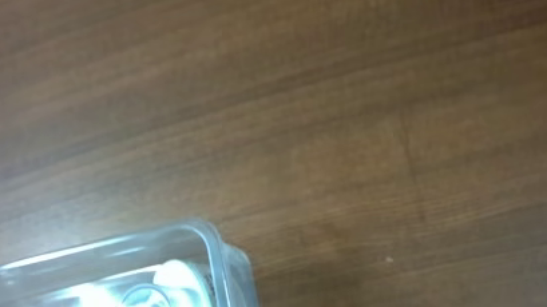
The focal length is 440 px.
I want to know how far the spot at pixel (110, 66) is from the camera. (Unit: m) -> 0.440 m
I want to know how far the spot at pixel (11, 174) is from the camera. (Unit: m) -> 0.435 m
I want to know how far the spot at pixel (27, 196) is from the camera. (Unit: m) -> 0.423 m
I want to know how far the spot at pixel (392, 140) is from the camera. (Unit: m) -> 0.348 m
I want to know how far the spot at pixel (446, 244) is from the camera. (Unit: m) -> 0.315 m
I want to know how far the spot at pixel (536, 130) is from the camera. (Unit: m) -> 0.322 m
